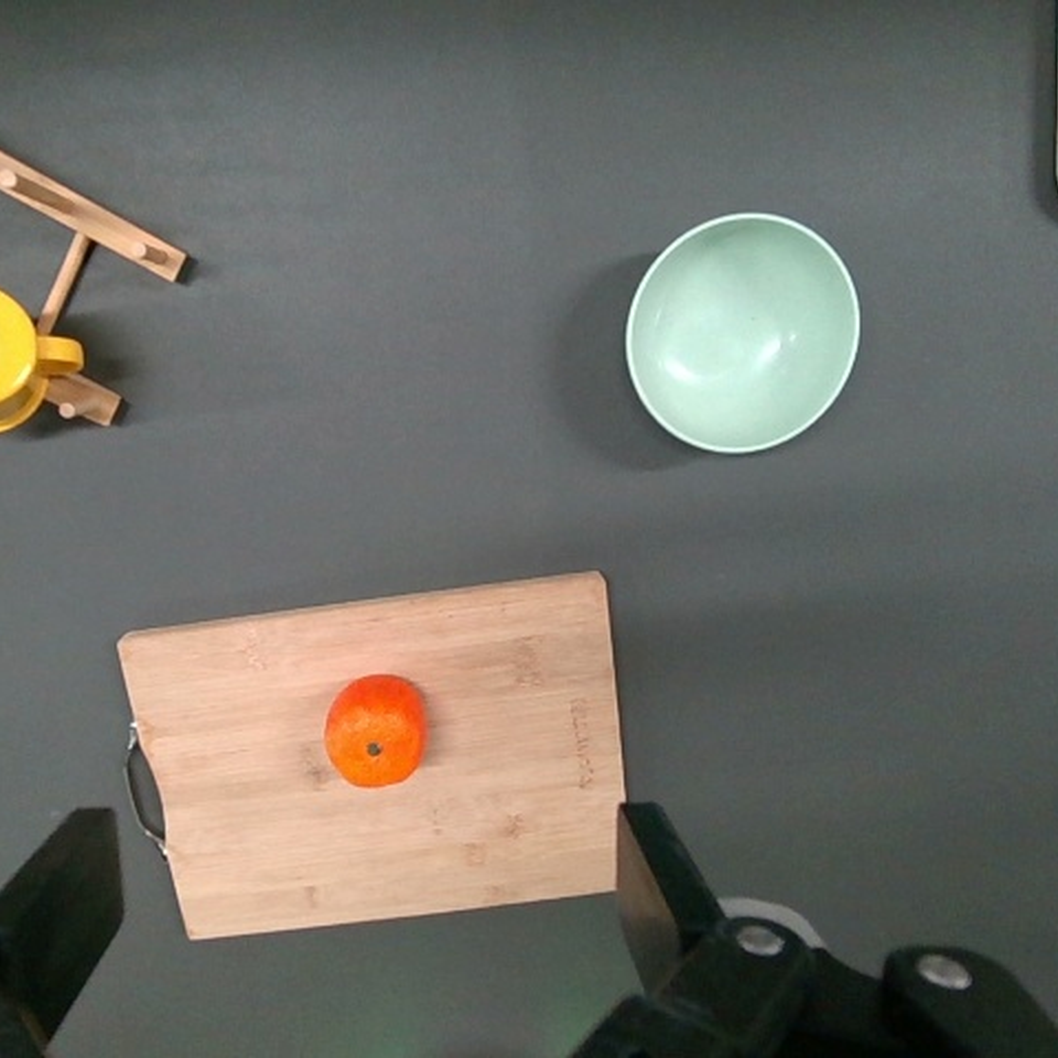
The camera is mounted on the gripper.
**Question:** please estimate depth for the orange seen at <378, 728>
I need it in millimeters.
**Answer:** 530 mm

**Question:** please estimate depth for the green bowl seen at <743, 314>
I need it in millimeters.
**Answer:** 524 mm

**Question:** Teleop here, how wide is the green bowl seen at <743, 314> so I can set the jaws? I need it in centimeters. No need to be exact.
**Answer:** 13 cm

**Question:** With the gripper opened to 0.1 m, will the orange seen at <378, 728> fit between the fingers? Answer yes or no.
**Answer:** yes

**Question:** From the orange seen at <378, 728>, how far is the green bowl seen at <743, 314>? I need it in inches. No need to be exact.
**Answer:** 13 in

